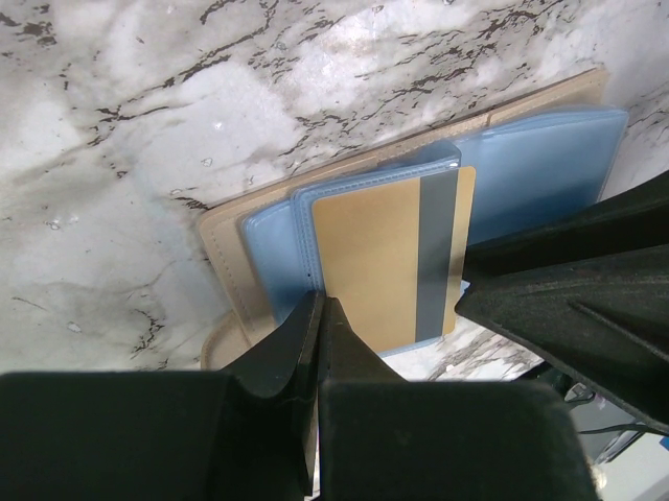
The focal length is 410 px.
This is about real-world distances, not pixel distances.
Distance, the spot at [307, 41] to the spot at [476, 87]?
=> 6 cm
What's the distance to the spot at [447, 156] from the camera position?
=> 13 cm
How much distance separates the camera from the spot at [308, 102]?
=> 11 cm
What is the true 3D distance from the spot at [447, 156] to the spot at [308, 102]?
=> 5 cm
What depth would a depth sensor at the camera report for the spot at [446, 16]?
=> 11 cm
